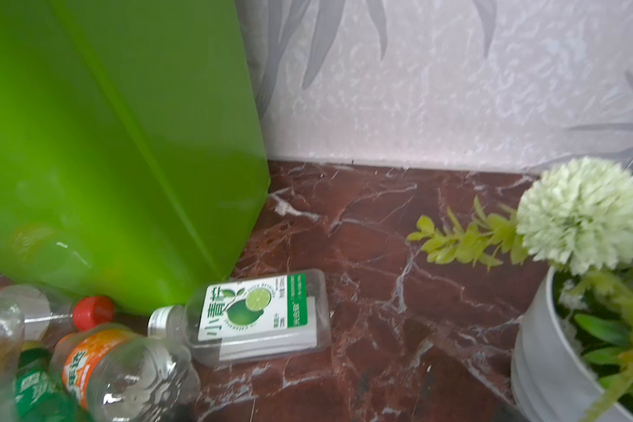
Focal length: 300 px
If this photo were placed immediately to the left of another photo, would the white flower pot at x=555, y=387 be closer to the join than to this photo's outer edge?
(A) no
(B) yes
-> (B)
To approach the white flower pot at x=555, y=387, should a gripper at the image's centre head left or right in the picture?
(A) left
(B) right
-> (B)
